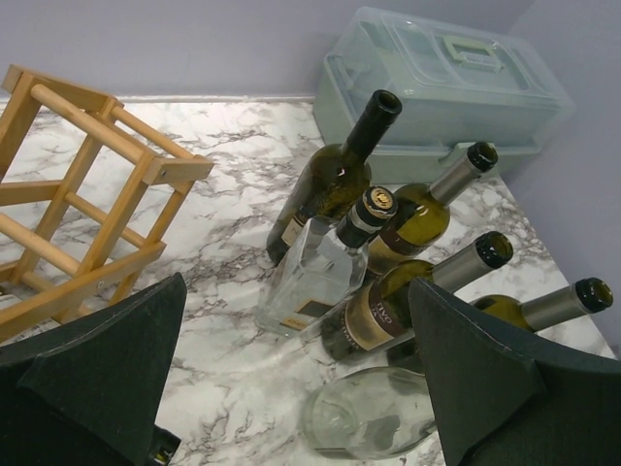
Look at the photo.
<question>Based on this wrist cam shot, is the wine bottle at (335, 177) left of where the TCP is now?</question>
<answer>no</answer>
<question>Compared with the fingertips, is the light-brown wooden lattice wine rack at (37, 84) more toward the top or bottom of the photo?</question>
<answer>top</answer>
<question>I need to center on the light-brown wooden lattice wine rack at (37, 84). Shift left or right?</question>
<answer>left</answer>
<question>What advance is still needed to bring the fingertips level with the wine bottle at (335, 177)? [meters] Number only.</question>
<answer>0.216</answer>
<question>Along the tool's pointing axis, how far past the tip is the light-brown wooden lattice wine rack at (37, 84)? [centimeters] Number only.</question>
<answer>18.8</answer>
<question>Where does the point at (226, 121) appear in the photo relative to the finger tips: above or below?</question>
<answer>above</answer>
